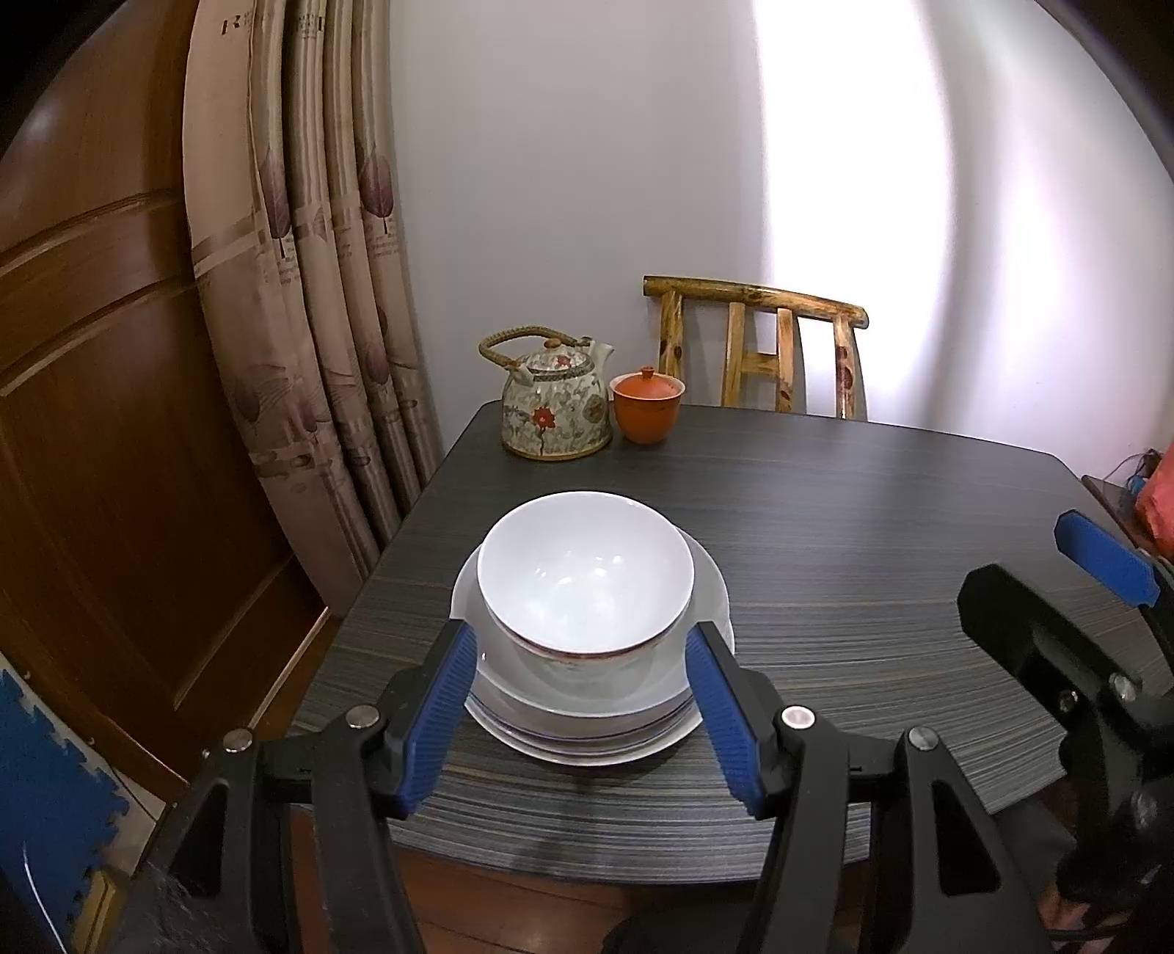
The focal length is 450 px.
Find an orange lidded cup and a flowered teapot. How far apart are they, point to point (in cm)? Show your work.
Orange lidded cup: pixel (646, 408), depth ≈ 49.0 cm
Flowered teapot: pixel (555, 404), depth ≈ 47.7 cm
Difference in the image plane ≈ 10.1 cm
Depth difference = 49.0 − 47.7 = 1.3 cm
Straight-line distance = √(difference in the image plane² + depth difference²) = √(10.1² + 1.3²) = 10.2 cm
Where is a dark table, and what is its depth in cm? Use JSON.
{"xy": [843, 557], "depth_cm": 36.3}
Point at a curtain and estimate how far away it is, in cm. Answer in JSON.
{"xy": [316, 293], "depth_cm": 59.1}
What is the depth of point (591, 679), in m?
0.209
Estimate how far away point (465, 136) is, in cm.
60.3
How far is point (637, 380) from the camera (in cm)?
50.9
